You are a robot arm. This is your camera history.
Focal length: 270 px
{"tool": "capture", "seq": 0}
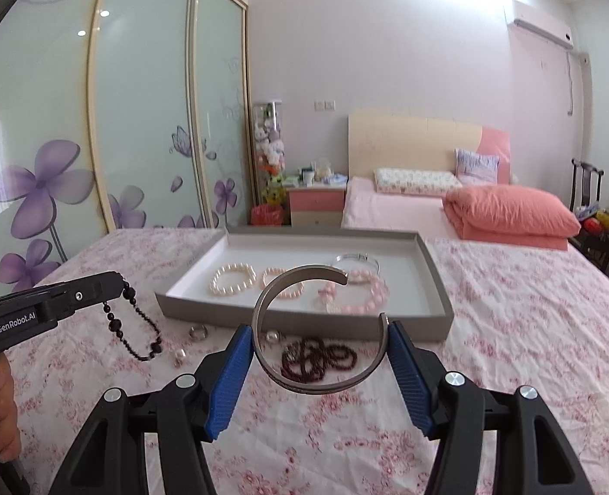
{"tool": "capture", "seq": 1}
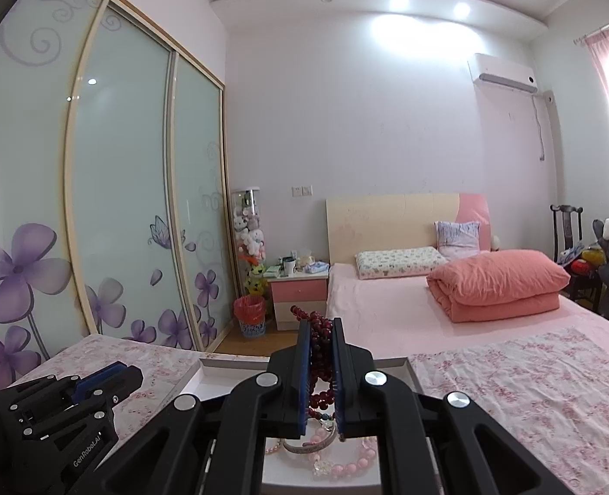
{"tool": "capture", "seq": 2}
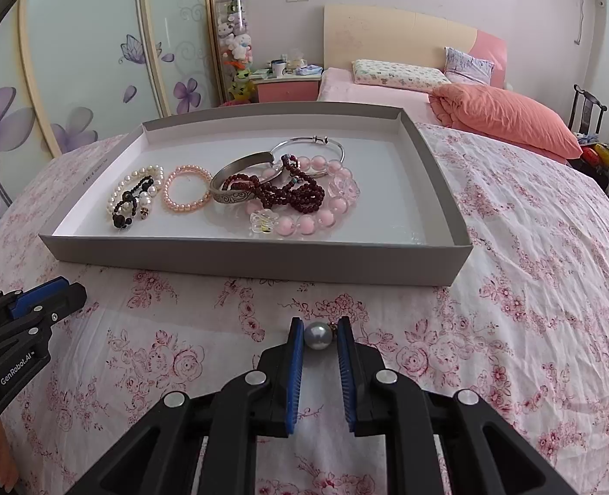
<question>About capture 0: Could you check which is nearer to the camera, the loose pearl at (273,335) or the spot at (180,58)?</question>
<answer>the loose pearl at (273,335)</answer>
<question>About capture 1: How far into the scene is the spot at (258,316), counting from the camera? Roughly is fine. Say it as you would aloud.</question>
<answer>seven feet</answer>
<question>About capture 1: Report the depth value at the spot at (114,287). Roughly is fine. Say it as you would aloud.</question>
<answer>three feet</answer>
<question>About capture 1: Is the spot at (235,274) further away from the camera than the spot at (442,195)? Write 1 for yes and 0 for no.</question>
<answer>1</answer>
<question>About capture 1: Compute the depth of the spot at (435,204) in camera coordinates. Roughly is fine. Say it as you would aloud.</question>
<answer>seven feet</answer>
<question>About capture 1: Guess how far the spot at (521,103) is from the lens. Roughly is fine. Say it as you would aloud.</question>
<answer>six feet</answer>
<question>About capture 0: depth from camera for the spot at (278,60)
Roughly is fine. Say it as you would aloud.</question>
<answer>six feet</answer>
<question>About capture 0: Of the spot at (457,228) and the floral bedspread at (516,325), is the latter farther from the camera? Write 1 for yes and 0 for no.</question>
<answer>0</answer>
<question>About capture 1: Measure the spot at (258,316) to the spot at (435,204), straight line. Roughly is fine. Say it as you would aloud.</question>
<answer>six feet</answer>
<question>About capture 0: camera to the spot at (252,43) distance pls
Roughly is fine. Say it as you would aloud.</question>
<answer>six feet</answer>
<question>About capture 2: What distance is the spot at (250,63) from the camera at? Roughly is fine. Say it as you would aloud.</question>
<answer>five feet</answer>
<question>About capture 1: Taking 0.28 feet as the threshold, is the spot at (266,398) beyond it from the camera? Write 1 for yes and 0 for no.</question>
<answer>0</answer>
